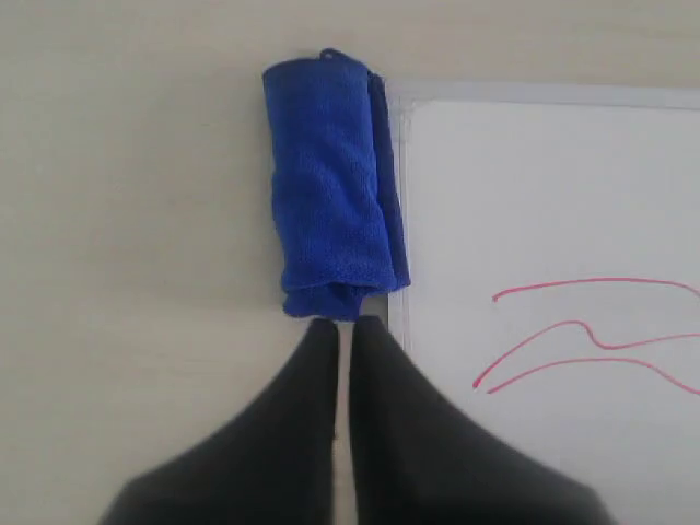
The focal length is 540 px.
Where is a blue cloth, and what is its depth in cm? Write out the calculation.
Location: (329, 185)
Opposite edges: (318, 54), (350, 321)
Size in pixels = sqrt((350 - 318)**2 + (321 - 54)**2) = 269 px
True size ~ 16.1 cm
Depth = focal length * true size / size in pixels = 540 * 16.1 / 269 = 32.3 cm
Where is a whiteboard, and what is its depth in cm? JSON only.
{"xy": [546, 197], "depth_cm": 35.9}
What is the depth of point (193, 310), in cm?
32.8
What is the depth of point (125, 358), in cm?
31.9
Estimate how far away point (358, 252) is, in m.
0.30
